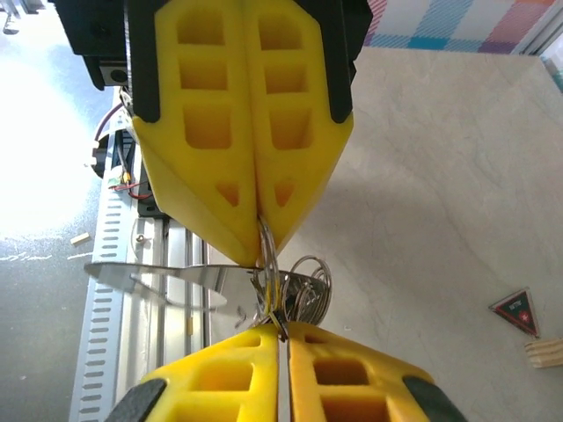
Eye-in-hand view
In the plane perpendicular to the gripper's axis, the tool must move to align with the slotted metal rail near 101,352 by 19.3 cm left and 22.7 cm down.
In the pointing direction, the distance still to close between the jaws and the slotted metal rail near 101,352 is 19.7 cm.
